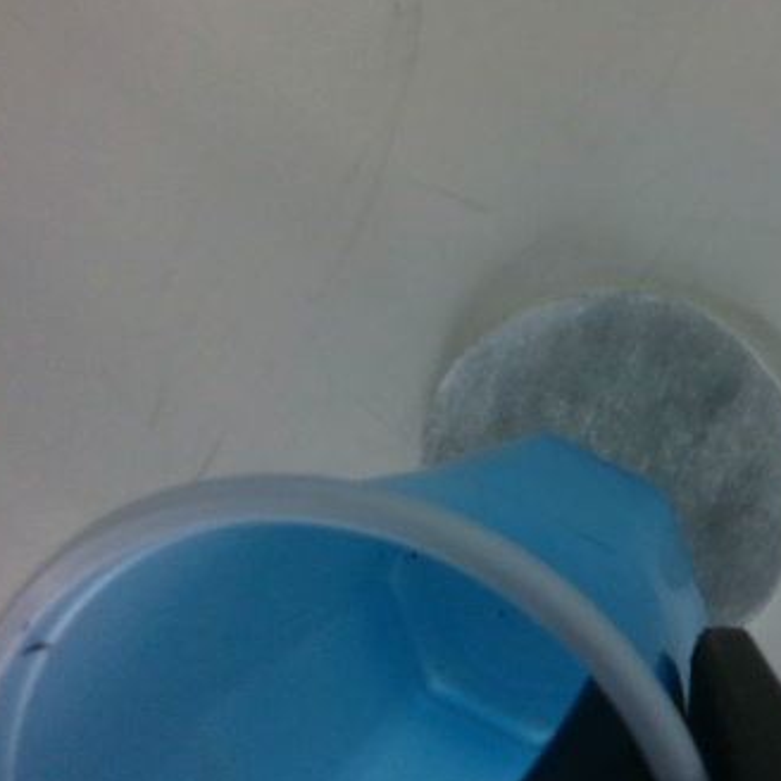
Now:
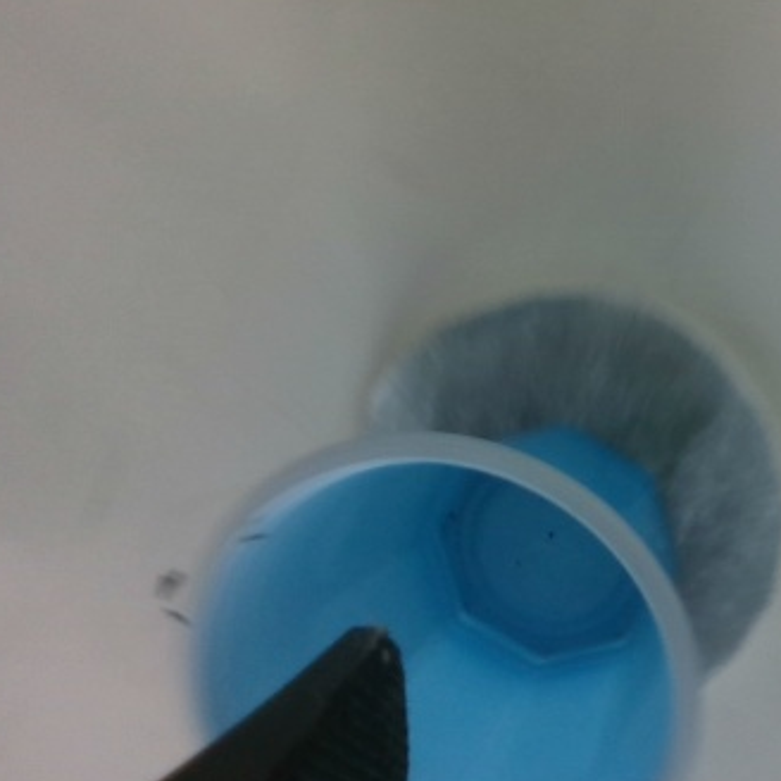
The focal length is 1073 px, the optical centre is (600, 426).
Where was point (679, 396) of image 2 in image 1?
[706, 377]
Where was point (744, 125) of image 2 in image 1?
[756, 144]
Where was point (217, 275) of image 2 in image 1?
[307, 284]
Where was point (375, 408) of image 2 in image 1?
[442, 395]
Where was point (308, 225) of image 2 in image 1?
[385, 239]
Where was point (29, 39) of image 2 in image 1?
[150, 88]
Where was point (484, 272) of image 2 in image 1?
[536, 276]
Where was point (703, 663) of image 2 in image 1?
[732, 613]
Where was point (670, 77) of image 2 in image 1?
[693, 106]
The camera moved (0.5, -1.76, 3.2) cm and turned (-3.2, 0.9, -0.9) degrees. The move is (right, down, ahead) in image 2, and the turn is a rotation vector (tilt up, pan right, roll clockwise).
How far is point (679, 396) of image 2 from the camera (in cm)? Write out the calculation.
Match in image 1: (706, 377)
Lens distortion: small
With the camera's turn undone = (706, 377) rotated by (3.2, -0.9, 0.9) degrees = (691, 318)
Shift in y = 318 − 396 = -78 px
Pixels from centre = 318 − 426 = -108 px
Depth = (focal length × move down − pixels from centre × move ahead) ÷ shift = (1073 × (-1.76) − (-108) × 3.2) ÷ (-78) = (-1888.48 − (-345.6)) ÷ (-78) = -1542.88 ÷ (-78) = 19.8 cm
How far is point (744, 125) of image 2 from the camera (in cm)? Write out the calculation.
Match in image 1: (756, 144)
Lens distortion: small
With the camera's turn undone = (756, 144) rotated by (3.2, -0.9, 0.9) degrees = (746, 82)
Shift in y = 82 − 125 = -43 px
Pixels from centre = 82 − 426 = -344 px
Depth = (focal length × move down − pixels from centre × move ahead) ÷ shift = (1073 × (-1.76) − (-344) × 3.2) ÷ (-43) = (-1888.48 − (-1100.8)) ÷ (-43) = -787.68 ÷ (-43) = 18.3 cm
